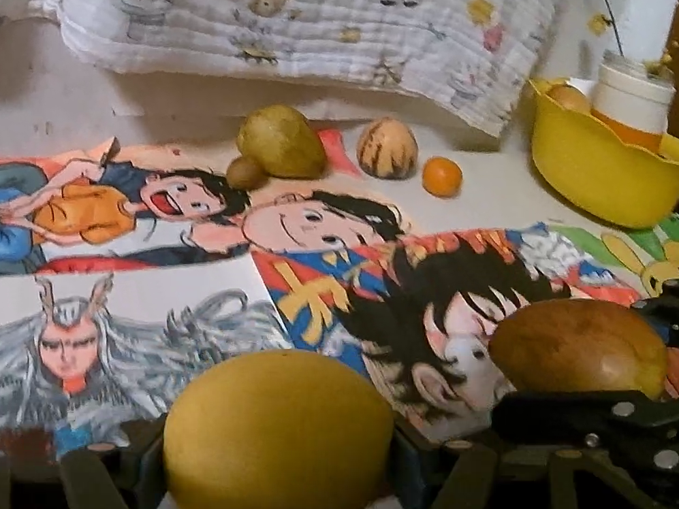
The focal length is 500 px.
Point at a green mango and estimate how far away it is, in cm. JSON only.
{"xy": [282, 143], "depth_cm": 36.5}
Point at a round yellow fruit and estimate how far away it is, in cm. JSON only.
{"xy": [278, 449], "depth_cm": 10.8}
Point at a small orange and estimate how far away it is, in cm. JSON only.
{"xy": [442, 177], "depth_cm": 39.8}
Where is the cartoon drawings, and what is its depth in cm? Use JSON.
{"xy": [112, 320], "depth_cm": 24.6}
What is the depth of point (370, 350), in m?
0.259
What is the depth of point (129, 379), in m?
0.219
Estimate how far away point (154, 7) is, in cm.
26.0
